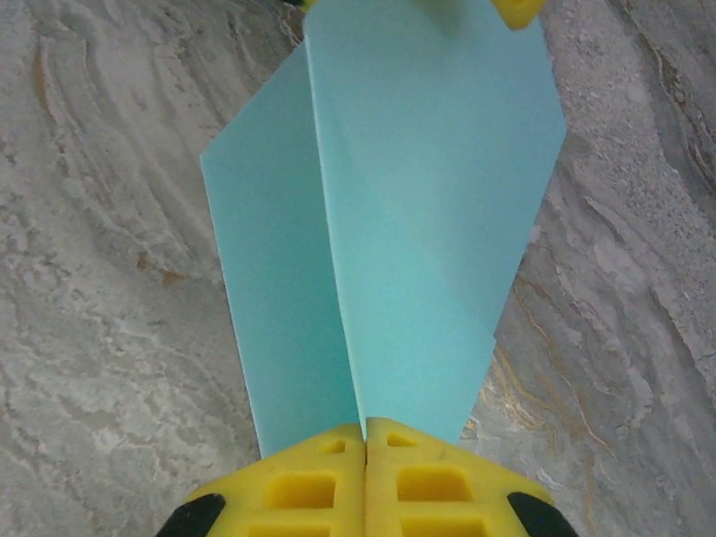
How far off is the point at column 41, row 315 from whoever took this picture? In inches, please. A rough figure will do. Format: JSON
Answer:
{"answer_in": 4}
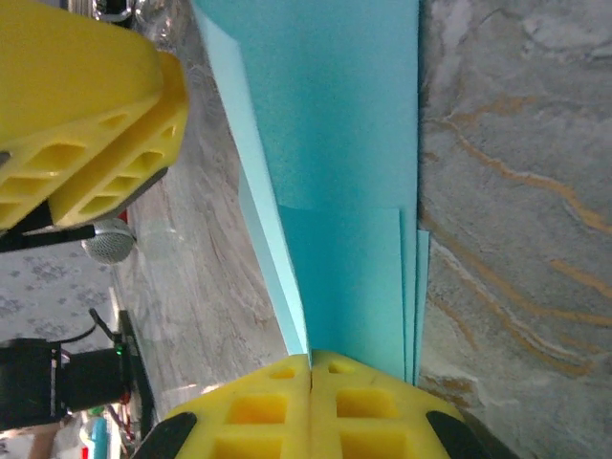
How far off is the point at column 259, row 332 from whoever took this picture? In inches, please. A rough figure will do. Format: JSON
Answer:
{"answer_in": 6}
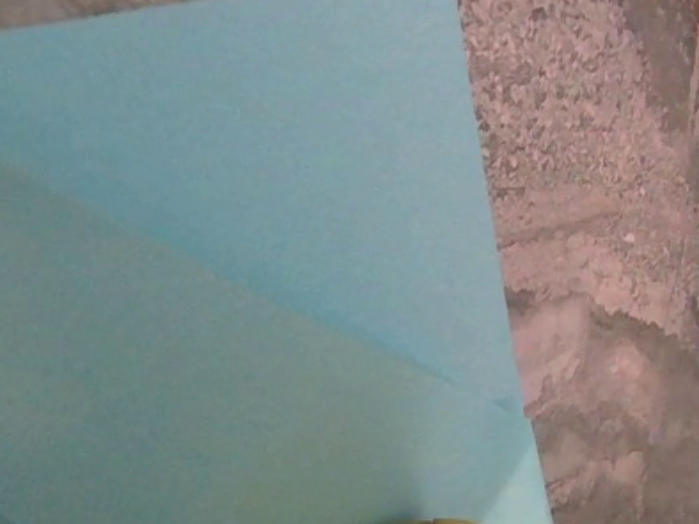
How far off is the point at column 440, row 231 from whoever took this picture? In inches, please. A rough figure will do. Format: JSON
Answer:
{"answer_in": 4}
